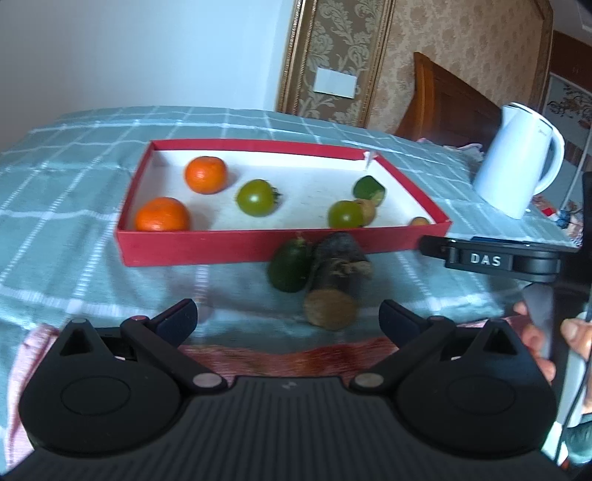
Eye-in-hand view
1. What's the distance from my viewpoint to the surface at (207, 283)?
About 186mm from the camera.
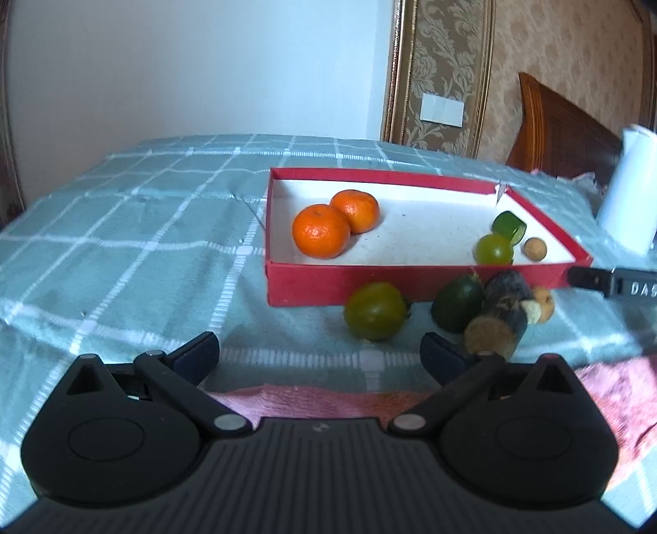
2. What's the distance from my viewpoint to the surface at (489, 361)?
About 86mm from the camera.
